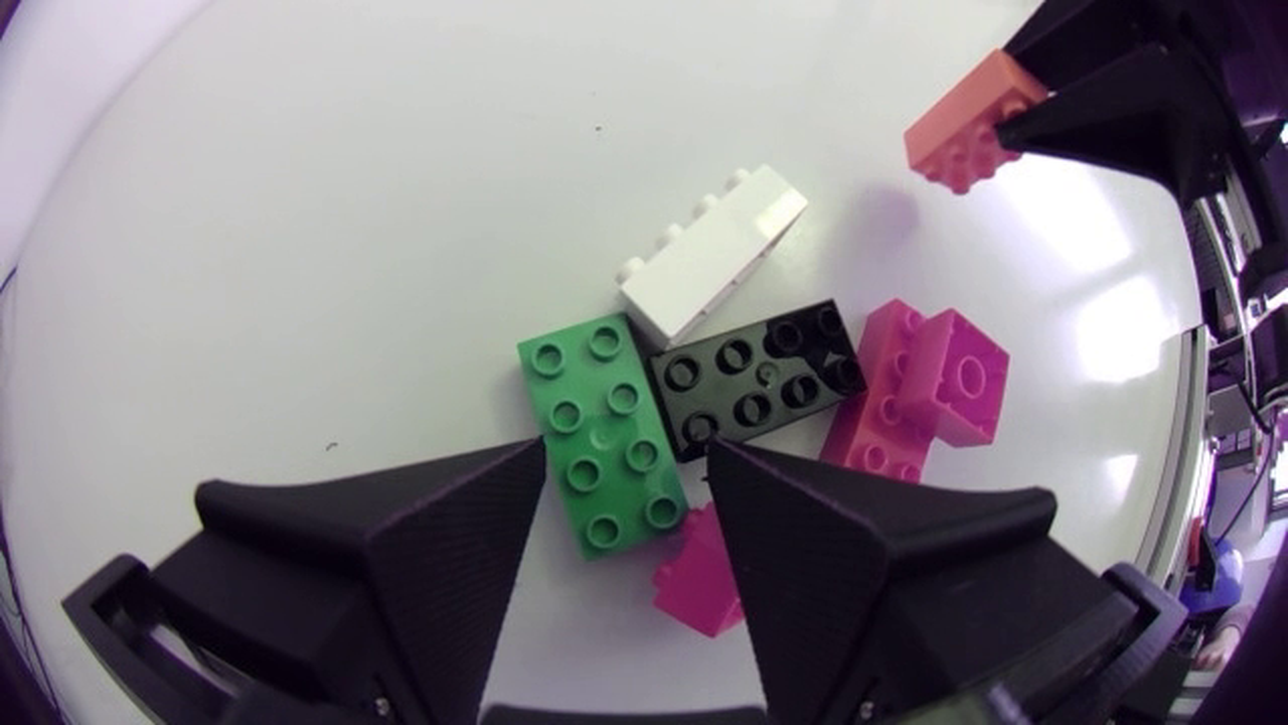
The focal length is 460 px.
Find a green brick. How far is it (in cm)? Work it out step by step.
Pixel: (584, 369)
Endpoints: (569, 329), (637, 542)
Span in pixels = √((637 - 569)² + (542 - 329)²) = 224 px
Actual span ≈ 6.1 cm
Distance = focal length · actual span / span in pixels = 460 · 6.1 / 224 = 12.5 cm
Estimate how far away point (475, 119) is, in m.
0.17
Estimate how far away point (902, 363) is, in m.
0.13
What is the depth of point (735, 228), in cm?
12.6
